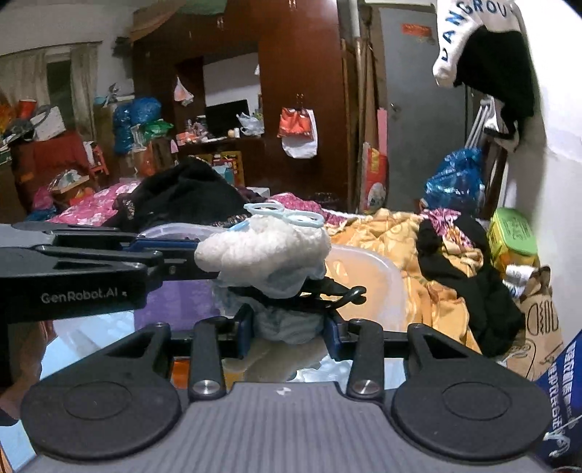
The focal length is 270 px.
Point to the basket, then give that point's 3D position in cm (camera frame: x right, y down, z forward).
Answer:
[378,277], at (7.4, 2.8, 21.2)

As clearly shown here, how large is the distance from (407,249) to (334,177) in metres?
1.52

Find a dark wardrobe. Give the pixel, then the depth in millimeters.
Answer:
[302, 91], 2057 millimeters

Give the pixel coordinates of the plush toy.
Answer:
(262, 251)

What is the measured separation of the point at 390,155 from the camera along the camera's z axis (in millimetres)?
2277

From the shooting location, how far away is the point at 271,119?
7.509 ft

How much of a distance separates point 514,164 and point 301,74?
5.856ft

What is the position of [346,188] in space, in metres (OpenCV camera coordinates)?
(0.511, -0.477, 2.308)

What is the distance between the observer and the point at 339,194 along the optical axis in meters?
2.36

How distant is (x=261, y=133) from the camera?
247.0cm

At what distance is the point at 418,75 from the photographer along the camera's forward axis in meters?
1.84

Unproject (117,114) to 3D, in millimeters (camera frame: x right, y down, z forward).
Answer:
(-2023, -1529, 2492)

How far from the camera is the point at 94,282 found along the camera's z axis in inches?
3.54

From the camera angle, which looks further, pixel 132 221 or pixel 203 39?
pixel 203 39

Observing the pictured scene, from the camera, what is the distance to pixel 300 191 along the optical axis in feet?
8.18

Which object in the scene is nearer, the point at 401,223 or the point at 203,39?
the point at 401,223

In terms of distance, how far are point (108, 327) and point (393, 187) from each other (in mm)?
2508

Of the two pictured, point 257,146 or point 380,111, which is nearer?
point 380,111

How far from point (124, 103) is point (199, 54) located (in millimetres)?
1199

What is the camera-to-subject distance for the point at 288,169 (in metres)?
2.44
